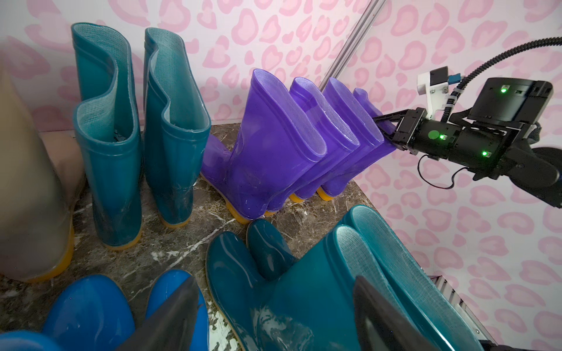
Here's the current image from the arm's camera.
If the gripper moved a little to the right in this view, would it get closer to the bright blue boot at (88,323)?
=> no
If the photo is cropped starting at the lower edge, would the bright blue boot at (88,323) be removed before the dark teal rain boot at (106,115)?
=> yes
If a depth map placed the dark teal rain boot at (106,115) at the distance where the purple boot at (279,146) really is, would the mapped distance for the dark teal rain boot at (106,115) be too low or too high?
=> too high
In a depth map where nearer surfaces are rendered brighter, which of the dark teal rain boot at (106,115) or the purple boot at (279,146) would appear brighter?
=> the dark teal rain boot
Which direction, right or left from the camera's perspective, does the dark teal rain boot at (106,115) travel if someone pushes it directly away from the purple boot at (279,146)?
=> left
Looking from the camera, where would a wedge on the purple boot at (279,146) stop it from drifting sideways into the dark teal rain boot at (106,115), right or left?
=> left
